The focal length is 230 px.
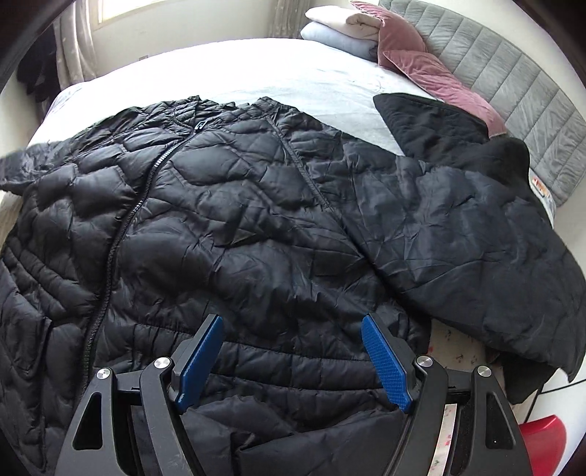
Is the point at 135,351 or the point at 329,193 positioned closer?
the point at 135,351

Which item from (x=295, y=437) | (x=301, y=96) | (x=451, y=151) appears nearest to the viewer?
(x=295, y=437)

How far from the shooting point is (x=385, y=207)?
21.2 cm

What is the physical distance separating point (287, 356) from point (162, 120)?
356mm

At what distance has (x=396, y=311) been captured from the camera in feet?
0.571

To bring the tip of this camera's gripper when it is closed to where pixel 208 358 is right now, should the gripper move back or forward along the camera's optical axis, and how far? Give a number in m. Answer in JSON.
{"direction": "back", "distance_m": 0.044}

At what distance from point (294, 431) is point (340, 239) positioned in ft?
0.507

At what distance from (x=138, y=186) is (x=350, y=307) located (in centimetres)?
22.6

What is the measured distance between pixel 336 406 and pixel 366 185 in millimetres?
213

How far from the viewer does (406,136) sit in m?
0.324

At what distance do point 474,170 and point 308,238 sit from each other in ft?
0.896

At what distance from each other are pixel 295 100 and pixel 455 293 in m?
0.383

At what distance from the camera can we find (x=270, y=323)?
0.512 feet

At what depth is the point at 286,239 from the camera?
179mm

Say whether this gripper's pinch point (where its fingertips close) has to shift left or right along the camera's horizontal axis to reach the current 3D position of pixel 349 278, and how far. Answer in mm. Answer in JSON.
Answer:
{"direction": "right", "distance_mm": 44}

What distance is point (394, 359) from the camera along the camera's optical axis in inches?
2.87

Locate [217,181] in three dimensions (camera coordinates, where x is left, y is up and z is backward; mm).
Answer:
(71, 71, -194)

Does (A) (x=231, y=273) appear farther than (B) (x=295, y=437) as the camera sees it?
Yes

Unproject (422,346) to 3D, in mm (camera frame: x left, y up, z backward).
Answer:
(-115, -79, -167)

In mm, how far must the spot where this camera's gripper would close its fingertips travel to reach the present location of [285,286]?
41

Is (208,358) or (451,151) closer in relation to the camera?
(208,358)

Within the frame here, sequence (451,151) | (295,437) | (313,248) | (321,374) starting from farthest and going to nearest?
(451,151) → (313,248) → (321,374) → (295,437)

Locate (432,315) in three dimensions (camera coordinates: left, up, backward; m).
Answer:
(-0.119, -0.050, -0.163)

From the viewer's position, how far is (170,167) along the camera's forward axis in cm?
19.5

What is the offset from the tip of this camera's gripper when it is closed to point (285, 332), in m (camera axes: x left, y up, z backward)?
(0.007, -0.017, -0.026)

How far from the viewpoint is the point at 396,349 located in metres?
0.078

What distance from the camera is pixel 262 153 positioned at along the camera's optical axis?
0.223 meters
